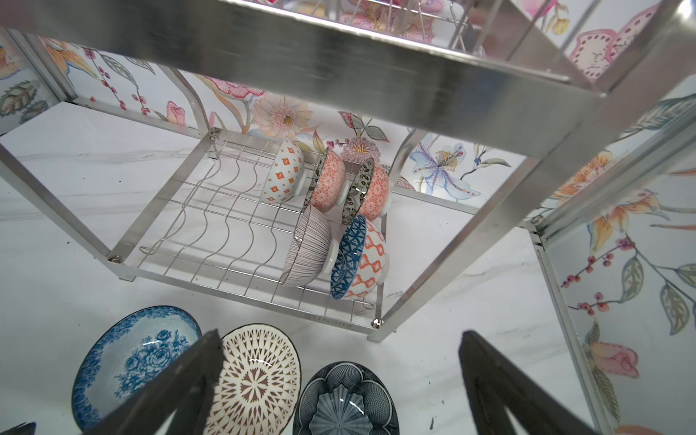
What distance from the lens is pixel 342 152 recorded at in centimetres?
57.7

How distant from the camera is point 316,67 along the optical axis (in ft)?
0.327

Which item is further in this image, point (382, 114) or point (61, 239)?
point (61, 239)

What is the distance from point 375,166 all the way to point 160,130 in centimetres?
51.0

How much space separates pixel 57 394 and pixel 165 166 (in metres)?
0.355

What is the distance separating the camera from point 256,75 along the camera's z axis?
106 mm

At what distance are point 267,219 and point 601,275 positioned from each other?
63.4 centimetres

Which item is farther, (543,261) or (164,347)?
(543,261)

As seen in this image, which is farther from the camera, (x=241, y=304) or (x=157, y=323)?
(x=241, y=304)

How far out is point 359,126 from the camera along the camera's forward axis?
0.526 m

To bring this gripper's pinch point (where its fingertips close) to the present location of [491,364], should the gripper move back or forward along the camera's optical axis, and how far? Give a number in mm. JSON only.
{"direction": "back", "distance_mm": 18}

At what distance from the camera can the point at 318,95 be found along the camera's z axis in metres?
0.108

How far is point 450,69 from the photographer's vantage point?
9.2 centimetres

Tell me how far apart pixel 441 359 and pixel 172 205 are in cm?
51.5

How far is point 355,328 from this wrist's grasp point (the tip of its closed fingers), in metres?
0.249

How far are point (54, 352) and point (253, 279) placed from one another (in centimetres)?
24.3

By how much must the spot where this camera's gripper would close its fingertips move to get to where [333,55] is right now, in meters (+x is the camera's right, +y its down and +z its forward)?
(-0.001, -0.106, 0.001)

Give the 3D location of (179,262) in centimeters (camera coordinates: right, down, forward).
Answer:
(-25.5, 8.6, 38.8)

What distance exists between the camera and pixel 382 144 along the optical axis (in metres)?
0.545

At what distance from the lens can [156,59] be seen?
0.108 m

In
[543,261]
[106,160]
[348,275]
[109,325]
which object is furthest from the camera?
[543,261]

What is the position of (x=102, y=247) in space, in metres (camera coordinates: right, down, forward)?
(-0.294, 0.049, 0.301)

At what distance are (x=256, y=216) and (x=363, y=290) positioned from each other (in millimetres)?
256

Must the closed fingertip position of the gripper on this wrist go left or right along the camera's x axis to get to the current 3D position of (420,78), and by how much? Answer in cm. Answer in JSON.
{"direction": "right", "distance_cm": 3.3}

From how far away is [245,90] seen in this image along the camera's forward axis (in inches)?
20.30

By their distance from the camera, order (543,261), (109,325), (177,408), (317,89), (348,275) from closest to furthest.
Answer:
(177,408)
(317,89)
(348,275)
(109,325)
(543,261)

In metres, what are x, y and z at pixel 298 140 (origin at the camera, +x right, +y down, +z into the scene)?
(-0.096, -0.145, 0.577)
